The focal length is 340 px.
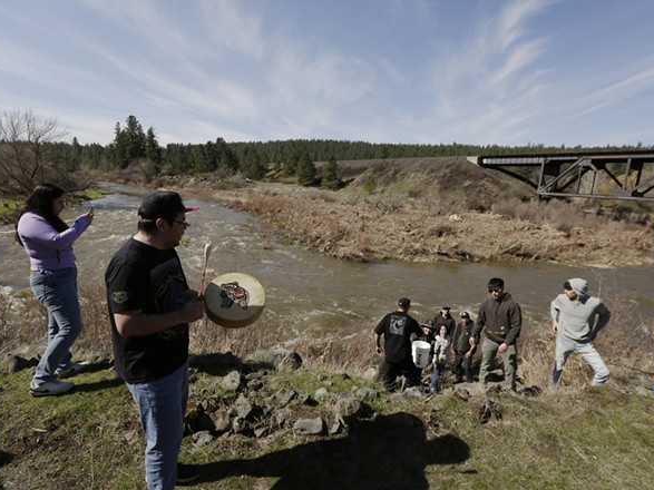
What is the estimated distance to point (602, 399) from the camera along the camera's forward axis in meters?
3.95

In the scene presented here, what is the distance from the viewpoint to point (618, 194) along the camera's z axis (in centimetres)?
2080

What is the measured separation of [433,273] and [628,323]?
762 centimetres

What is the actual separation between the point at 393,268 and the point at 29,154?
2991 cm

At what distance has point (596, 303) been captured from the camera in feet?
17.4

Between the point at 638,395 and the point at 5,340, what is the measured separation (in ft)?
30.3

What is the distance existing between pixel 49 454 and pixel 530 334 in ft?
29.8

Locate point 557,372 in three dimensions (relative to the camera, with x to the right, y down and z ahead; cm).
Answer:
(403, 222, 582)

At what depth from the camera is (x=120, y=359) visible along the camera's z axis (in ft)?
7.17

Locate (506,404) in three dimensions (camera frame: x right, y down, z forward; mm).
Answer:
(2069, 1840, 3861)

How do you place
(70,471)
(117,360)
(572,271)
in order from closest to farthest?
(117,360), (70,471), (572,271)

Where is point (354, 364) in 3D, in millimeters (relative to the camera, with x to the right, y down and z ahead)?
(525, 2224, 6302)

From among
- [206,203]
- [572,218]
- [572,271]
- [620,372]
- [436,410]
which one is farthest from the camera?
[206,203]

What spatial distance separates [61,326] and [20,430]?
0.97m

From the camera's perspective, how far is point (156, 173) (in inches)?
2700

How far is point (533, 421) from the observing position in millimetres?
3614

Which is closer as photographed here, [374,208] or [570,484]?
[570,484]

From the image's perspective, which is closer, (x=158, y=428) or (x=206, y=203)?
(x=158, y=428)

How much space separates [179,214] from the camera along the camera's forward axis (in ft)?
7.38

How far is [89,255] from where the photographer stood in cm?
1532

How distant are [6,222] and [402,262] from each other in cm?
2420

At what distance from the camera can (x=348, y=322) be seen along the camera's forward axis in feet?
34.2

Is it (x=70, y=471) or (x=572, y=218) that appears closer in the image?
(x=70, y=471)
